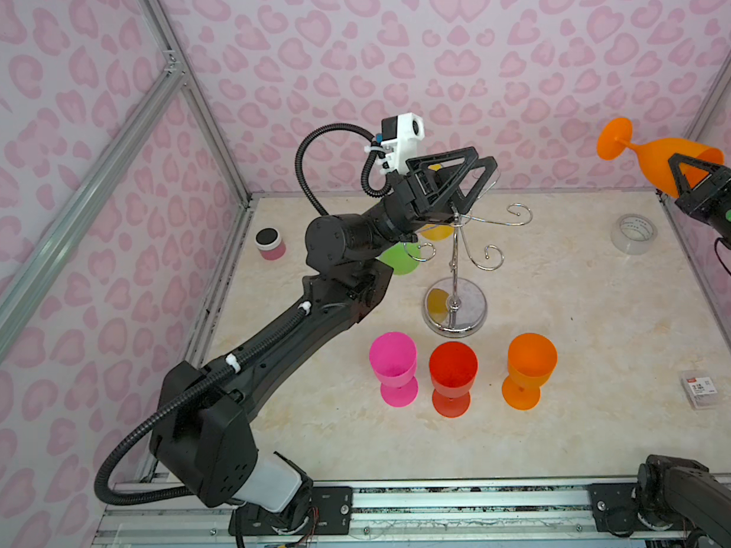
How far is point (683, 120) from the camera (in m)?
1.091
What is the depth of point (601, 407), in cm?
86.2
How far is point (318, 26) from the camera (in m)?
0.915
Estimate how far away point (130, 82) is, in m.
0.824
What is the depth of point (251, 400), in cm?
44.0
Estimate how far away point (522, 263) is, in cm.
107.8
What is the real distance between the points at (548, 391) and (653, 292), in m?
0.369
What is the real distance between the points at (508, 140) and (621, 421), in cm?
68.6
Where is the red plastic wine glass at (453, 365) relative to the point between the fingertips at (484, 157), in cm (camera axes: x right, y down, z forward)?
-2.4, 31.4, 24.3
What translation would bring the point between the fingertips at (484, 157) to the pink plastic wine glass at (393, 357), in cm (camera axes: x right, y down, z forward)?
-12.9, 31.2, 28.5
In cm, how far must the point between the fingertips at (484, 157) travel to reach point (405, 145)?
10.3
